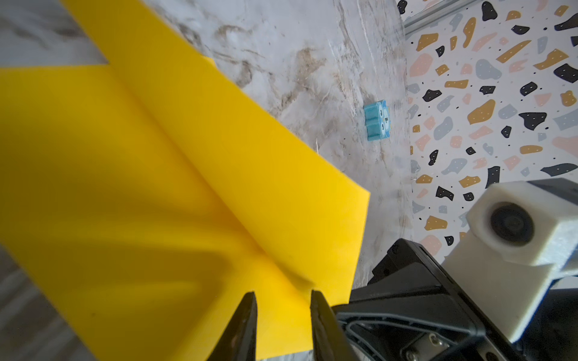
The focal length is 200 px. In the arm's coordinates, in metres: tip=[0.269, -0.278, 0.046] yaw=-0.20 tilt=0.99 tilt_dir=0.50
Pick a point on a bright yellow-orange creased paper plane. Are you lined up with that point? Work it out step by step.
Bright yellow-orange creased paper plane: pixel (171, 206)
Where the gripper would land if lowered straight down: (259, 298)
Offset right in the image ≈ -0.041 m
Offset up in the image ≈ 0.044 m
Image right, in the arm's axes = (cos(yaw), sin(yaw)) = (cos(-0.20), sin(-0.20)) = (0.980, -0.199)
Image up, in the arm's axes = (-sin(yaw), cos(yaw)) = (0.199, 0.980)
Move = offset right · image right + offset up · image up = -0.041 · (0.980, -0.199) + 0.044 · (0.199, 0.980) = (-0.031, 0.051) m
Goal = tip + move = (0.269, -0.278) + (-0.031, 0.051) = (0.238, -0.227) m
Distance to move = √((-0.031)² + 0.051²) = 0.060 m
Lined up (within 0.02 m)? 0.060 ≥ 0.02, so no
